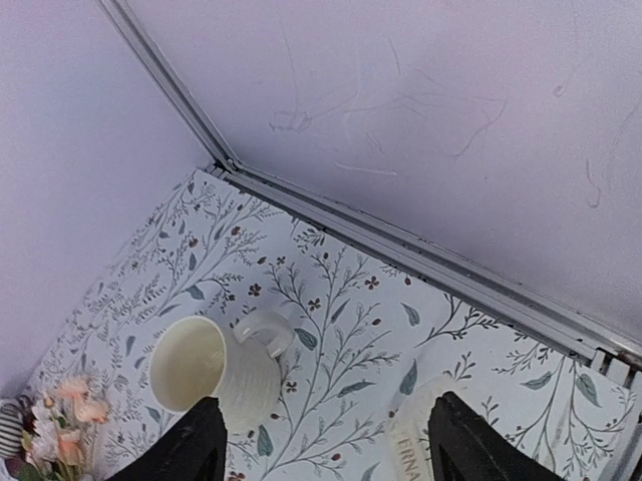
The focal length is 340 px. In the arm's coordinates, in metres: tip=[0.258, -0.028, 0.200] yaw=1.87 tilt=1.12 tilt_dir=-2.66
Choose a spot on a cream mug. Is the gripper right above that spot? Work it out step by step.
Cream mug: at (202, 358)
Going straight down, the gripper lands at: (411, 437)
Offset right in the picture ≈ -0.195 m
Offset up in the picture ≈ 0.083 m
Picture right, in the arm's axes = (cos(yaw), sin(yaw)) = (cos(1.87), sin(1.87)) = (-0.295, 0.956)
Picture up, in the arm's axes = (-sin(yaw), cos(yaw)) = (-0.956, -0.295)
Move = offset right * picture right + offset up * picture up = -0.195 * (-0.295, 0.956) + 0.083 * (-0.956, -0.295) = (-0.022, -0.211) m
New position = tip + move = (0.258, -0.028) + (-0.022, -0.211) = (0.236, -0.239) m
Distance to move = sqrt((-0.022)^2 + (-0.211)^2) = 0.212 m
Lined up (within 0.02 m)? 0.212 >= 0.02, so no
